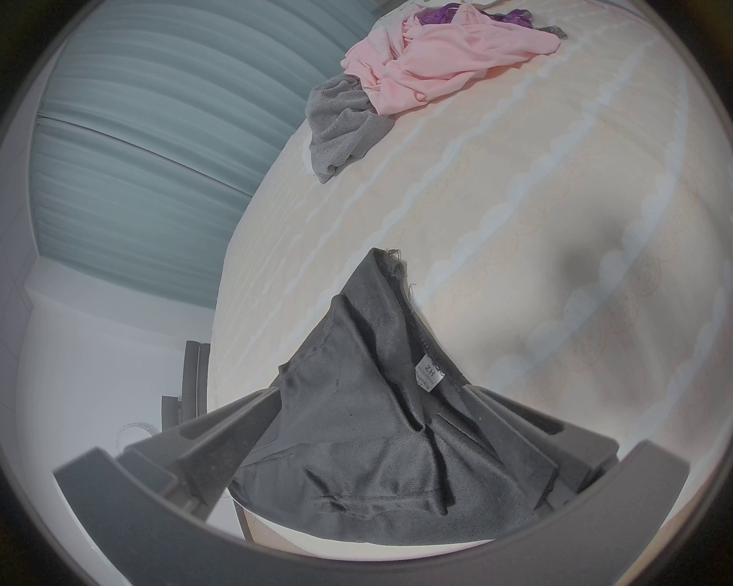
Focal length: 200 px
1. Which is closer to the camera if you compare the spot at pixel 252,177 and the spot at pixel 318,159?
the spot at pixel 318,159
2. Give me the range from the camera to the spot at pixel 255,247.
53 cm
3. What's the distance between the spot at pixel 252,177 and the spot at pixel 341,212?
143 cm
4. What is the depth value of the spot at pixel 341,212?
24 cm
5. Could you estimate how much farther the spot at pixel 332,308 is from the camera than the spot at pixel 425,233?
3 cm
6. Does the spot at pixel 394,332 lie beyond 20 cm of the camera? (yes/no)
no
